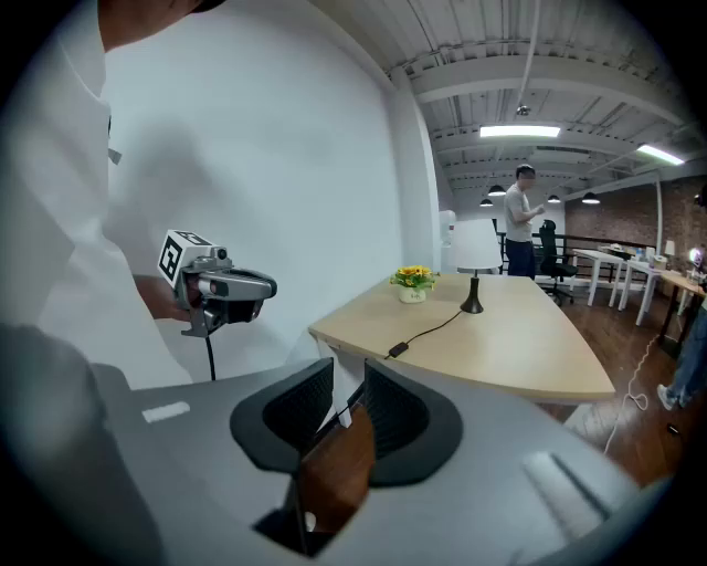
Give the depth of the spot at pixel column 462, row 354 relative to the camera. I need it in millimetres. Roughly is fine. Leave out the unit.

382

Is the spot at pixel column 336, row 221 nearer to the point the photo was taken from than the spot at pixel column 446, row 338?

No

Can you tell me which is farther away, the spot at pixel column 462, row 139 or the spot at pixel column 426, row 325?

spot at pixel column 462, row 139

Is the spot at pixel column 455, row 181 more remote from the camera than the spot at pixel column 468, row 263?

Yes

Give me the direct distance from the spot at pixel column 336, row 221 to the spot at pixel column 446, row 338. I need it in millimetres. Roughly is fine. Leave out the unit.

664

